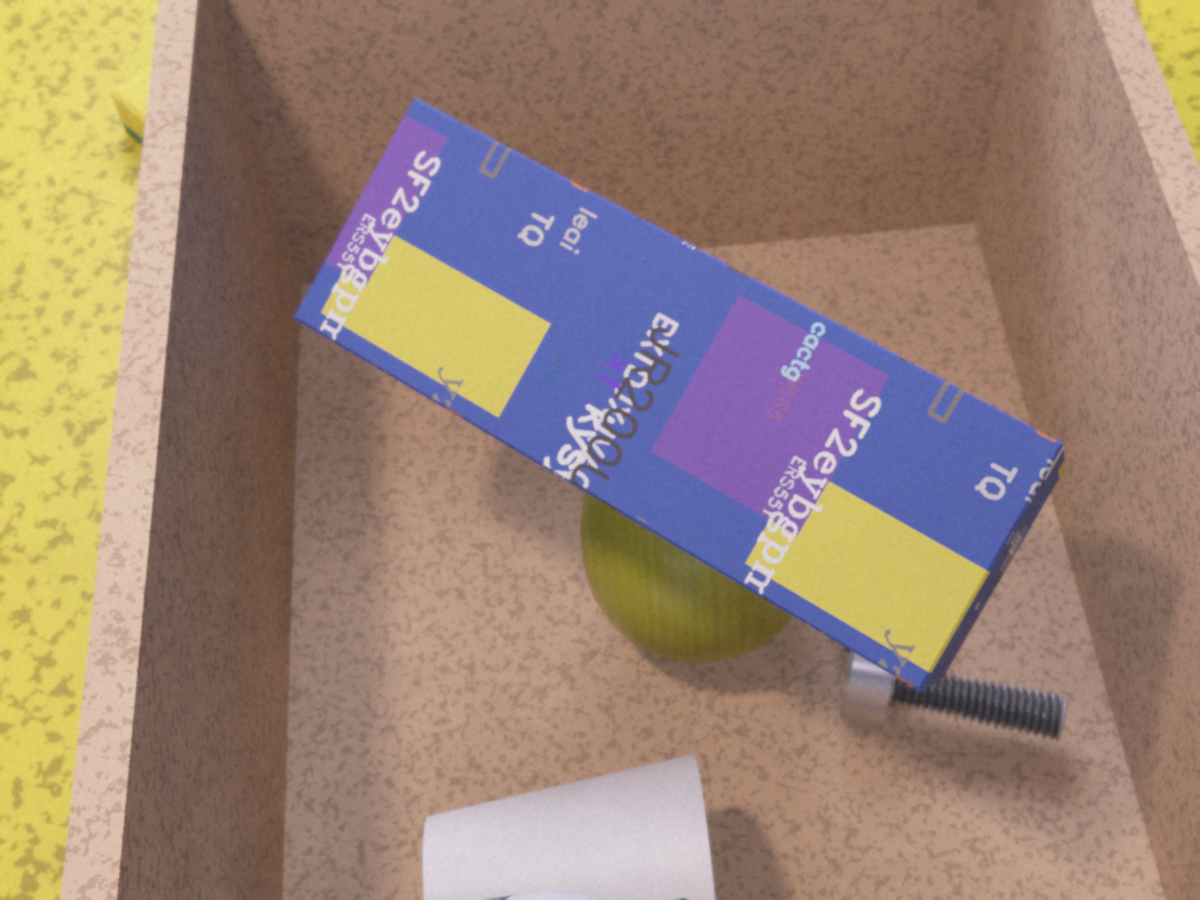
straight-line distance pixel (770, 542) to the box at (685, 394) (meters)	0.045
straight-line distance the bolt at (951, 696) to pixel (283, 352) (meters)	0.273
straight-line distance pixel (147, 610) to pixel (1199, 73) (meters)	0.534
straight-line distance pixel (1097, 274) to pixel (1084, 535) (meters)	0.094
